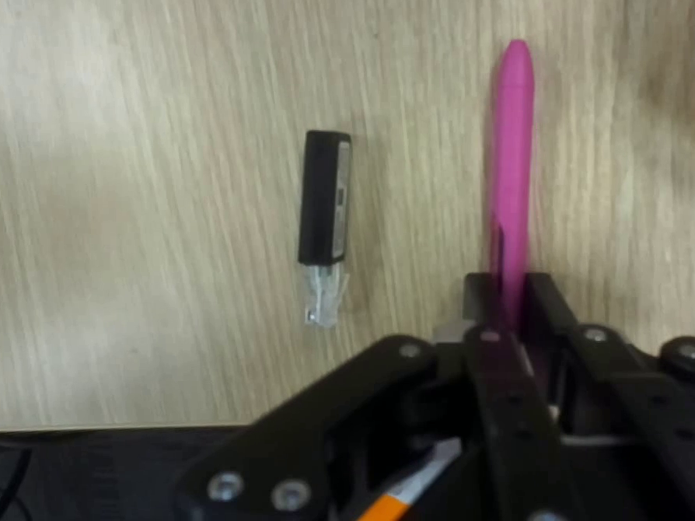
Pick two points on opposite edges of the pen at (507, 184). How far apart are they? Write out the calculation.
True size ~ 1.0 cm
Endpoints: (492, 184), (529, 185)
Size in the image = sqrt((529 - 492)**2 + (185 - 184)**2) = 37 px
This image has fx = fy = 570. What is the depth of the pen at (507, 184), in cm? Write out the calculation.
Distance from the camera = focal length * true size / size in the image = 570 * 1.0 / 37 = 15.4 cm
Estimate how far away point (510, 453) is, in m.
0.082
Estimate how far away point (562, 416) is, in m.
0.133
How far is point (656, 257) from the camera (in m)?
0.161
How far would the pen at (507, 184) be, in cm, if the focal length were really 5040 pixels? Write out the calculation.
Distance from the camera = focal length * true size / size in the image = 5040 * 1.0 / 37 = 136.2 cm
